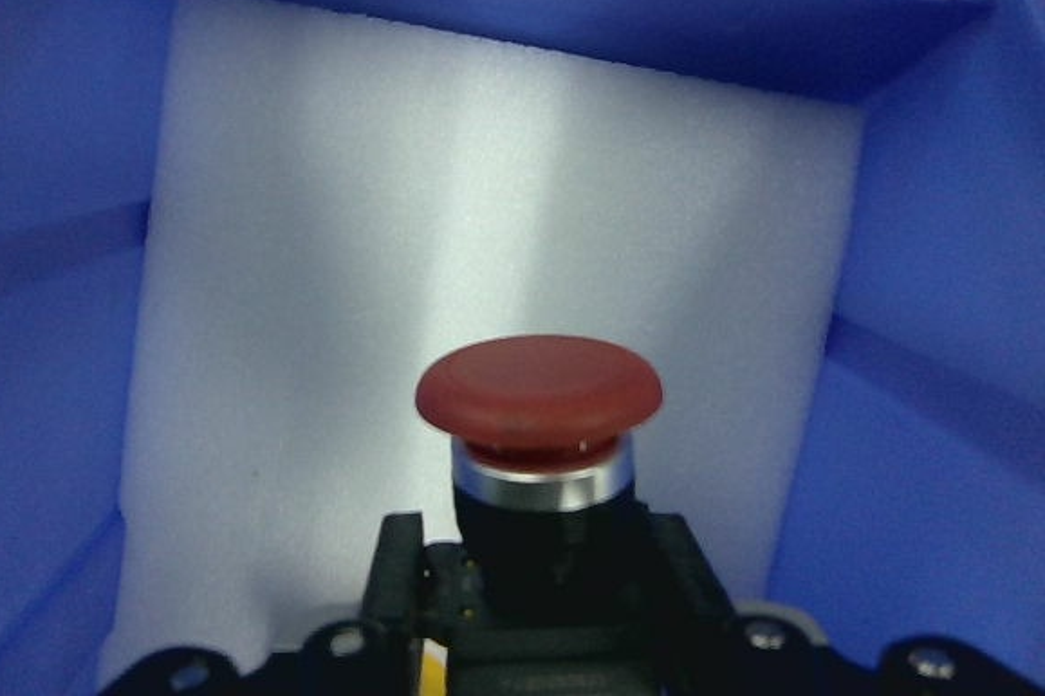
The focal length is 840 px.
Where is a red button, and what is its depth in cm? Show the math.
Pixel: (540, 404)
Edge pixels: (416, 403), (661, 403)
Size in the image = 661 - 416 = 245 px
Real size ≈ 4.0 cm
Depth = focal length * real size / size in the image = 840 * 4.0 / 245 = 13.7 cm
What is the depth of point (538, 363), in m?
0.14
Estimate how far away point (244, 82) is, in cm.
20.6
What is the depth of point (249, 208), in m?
0.21
